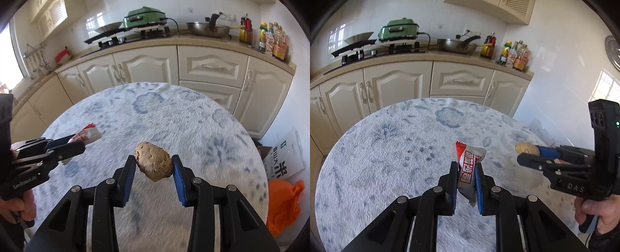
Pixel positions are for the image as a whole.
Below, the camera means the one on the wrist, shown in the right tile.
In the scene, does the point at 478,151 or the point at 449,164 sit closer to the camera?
the point at 478,151

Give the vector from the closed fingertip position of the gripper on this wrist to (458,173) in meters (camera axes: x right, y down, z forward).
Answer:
(-0.007, 0.000, -0.023)

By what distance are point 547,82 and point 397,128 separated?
1.02m

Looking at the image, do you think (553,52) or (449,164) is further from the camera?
(553,52)

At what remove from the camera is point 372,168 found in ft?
0.48

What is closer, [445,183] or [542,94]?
[445,183]

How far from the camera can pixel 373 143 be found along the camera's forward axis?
0.18 metres

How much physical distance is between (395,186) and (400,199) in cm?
10.1

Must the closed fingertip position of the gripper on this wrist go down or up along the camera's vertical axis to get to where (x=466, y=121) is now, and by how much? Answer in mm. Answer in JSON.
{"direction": "up", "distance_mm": 69}

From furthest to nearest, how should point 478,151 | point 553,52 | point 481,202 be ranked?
1. point 553,52
2. point 478,151
3. point 481,202

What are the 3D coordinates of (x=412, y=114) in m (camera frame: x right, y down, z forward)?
(-0.123, -0.048, 0.259)

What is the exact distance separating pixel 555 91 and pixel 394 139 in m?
1.00

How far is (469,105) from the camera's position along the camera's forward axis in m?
0.34

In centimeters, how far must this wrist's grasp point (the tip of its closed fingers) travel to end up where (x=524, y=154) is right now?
8.6

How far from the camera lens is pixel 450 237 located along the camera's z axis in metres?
0.11

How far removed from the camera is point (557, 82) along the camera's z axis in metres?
0.64

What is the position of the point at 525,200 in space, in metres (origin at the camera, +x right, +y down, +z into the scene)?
(0.040, 0.043, 0.067)

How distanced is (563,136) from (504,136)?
29.37 inches

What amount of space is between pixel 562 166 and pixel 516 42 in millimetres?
1098

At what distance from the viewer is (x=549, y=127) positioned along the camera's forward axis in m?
0.79

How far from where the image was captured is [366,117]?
21.7 cm

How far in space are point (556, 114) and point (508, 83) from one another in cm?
43.9

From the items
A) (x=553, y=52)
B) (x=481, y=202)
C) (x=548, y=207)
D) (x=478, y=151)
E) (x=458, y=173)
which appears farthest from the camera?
(x=553, y=52)

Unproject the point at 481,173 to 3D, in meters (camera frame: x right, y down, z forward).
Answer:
(0.013, 0.031, 0.097)

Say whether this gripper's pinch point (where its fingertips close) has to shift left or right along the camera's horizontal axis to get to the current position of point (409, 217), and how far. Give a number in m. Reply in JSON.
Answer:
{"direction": "left", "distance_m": 0.035}

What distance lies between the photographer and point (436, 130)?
241 mm

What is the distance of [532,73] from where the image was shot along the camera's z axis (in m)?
0.84
